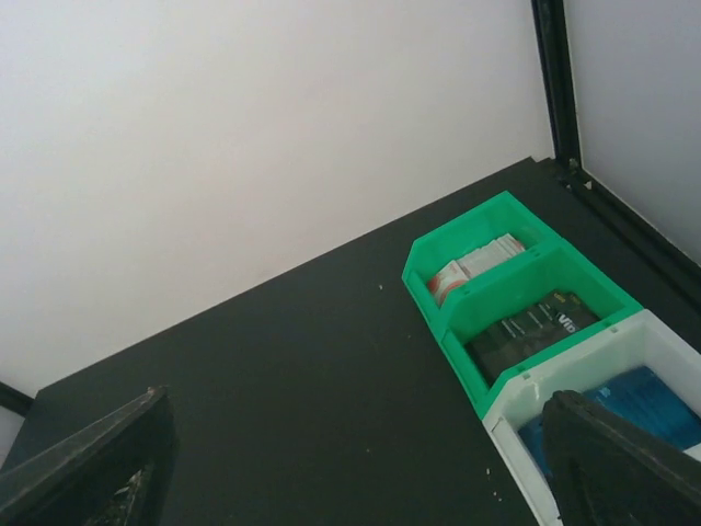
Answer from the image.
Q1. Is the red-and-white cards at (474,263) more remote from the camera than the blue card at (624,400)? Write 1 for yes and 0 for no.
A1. 1

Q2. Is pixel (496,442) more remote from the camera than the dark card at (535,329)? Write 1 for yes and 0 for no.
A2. 0

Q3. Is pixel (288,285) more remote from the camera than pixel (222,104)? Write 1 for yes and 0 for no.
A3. 1

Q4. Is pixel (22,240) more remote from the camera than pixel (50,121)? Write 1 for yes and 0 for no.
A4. 1

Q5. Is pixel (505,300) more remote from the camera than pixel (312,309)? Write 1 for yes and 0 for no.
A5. 0

